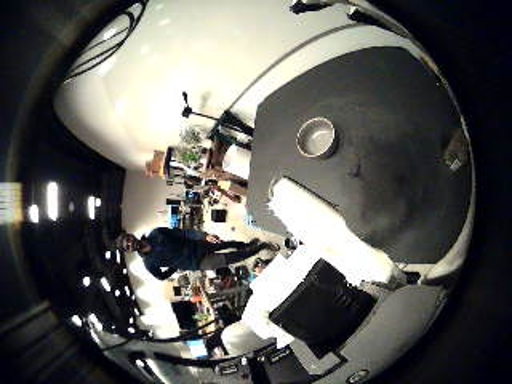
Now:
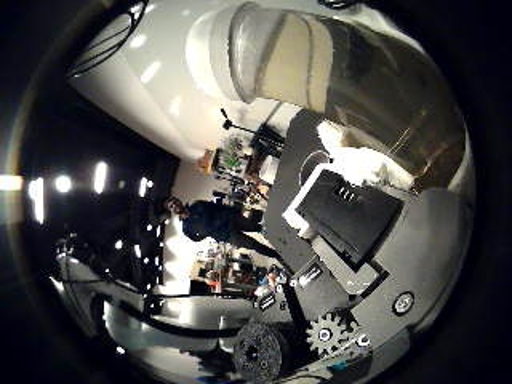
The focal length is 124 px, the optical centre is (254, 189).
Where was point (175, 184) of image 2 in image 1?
[123, 200]
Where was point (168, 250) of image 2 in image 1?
[134, 276]
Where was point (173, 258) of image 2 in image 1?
[141, 283]
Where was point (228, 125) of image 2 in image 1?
[187, 113]
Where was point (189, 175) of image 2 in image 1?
[138, 185]
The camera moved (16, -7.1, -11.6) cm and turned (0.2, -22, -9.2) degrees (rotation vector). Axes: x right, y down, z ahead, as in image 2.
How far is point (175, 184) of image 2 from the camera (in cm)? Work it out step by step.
Match in image 1: (123, 200)
Lens distortion: too large to triangulate
Depth by eye ≈ 530.9 cm
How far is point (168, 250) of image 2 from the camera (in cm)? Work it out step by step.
Match in image 1: (134, 276)
Lens distortion: too large to triangulate
Depth by eye ≈ 459.0 cm
